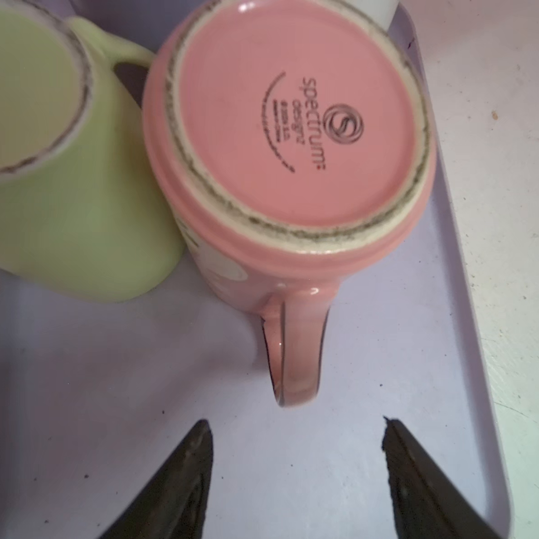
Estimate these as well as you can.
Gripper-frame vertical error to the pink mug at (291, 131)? up 8.1 cm
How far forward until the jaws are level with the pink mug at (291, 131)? 2.8 cm
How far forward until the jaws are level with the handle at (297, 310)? 1.8 cm
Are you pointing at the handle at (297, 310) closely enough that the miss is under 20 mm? no
